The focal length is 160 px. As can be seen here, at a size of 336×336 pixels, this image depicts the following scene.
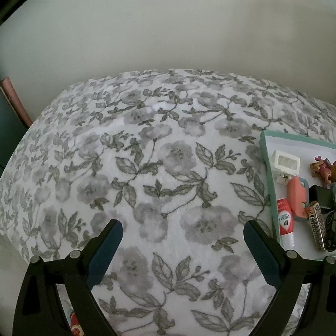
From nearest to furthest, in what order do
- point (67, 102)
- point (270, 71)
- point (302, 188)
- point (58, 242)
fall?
point (302, 188) → point (58, 242) → point (270, 71) → point (67, 102)

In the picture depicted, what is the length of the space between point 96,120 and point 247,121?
37.3 cm

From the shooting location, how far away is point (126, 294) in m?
0.165

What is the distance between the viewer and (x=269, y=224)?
19.0 centimetres

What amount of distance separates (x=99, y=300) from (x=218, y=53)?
705mm

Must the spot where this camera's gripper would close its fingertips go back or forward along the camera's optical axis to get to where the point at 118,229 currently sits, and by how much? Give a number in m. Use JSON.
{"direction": "back", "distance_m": 0.024}

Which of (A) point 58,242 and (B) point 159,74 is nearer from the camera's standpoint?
(A) point 58,242

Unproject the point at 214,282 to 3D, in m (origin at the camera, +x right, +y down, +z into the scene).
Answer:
(0.058, 0.150, 0.161)

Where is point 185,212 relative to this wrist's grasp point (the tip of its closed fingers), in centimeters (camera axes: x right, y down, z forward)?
(1.4, 2.2, 9.5)

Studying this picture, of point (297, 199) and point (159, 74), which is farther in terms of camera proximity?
point (159, 74)

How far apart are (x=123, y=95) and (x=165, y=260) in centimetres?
44.5

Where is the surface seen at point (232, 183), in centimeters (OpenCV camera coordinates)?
(10.1, 2.4, 23.5)

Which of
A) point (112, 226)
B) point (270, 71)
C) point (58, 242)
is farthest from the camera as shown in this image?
point (270, 71)

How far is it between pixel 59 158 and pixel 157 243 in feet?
1.042

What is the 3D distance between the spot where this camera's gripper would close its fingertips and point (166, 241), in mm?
97

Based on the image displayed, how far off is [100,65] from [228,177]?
27.57 inches

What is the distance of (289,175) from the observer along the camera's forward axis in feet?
0.651

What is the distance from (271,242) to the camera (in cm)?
7.0

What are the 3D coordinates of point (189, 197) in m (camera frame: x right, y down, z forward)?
(0.032, 0.045, 0.234)

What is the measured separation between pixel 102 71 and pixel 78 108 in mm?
262

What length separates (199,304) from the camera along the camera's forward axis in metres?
0.146

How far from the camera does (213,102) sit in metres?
0.348

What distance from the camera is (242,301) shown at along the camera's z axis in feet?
0.450

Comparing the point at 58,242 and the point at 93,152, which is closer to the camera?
the point at 58,242

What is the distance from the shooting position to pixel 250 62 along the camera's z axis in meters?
0.406

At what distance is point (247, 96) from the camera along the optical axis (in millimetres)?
355

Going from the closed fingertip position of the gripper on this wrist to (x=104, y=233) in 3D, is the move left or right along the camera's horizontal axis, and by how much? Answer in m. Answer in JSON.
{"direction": "left", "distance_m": 0.052}
